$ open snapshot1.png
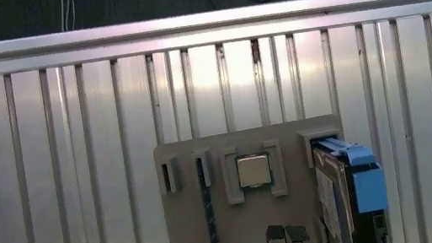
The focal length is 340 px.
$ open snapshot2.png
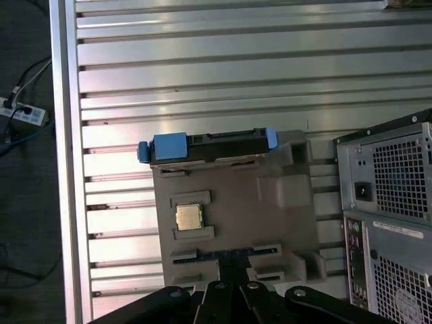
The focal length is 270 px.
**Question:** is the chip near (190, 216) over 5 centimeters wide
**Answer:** Nope.

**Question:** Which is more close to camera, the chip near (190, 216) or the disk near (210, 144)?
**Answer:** The disk.

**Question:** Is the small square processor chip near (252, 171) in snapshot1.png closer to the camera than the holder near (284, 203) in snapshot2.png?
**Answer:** Nope.

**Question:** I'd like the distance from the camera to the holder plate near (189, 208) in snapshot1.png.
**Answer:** Roughly 36.4 centimeters.

